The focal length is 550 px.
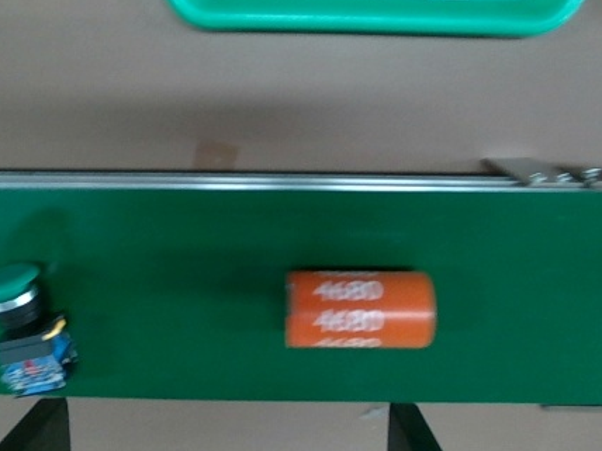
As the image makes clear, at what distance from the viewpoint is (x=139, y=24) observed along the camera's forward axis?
1.130ft

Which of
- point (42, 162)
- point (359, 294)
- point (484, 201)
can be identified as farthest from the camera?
point (42, 162)

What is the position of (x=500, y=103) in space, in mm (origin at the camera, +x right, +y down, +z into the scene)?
(133, -82, 370)

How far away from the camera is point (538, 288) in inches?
13.54

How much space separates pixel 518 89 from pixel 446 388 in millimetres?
204

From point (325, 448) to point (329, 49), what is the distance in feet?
1.066

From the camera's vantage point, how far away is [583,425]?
464 millimetres

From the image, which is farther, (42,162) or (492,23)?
(42,162)

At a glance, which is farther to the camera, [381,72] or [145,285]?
[381,72]

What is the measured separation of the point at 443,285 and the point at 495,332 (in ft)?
0.159

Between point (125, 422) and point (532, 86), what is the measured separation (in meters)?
0.406

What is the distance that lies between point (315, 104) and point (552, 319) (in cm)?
20.5

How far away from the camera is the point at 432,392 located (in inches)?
14.38

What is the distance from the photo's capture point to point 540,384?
36.7 centimetres

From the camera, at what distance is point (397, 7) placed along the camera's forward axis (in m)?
0.337

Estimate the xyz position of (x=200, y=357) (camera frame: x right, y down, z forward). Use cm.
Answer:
(-6.6, 8.6, 35.2)

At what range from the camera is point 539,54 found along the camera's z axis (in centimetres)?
36.0

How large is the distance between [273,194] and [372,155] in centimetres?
9.6

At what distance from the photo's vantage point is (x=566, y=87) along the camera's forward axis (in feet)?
1.208

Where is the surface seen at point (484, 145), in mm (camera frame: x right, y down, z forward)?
(126, -55, 380)

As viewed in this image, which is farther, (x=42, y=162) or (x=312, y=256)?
(x=42, y=162)

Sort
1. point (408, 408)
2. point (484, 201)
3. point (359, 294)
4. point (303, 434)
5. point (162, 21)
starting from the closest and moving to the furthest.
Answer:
1. point (408, 408)
2. point (359, 294)
3. point (484, 201)
4. point (162, 21)
5. point (303, 434)

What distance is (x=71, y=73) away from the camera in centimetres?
35.4
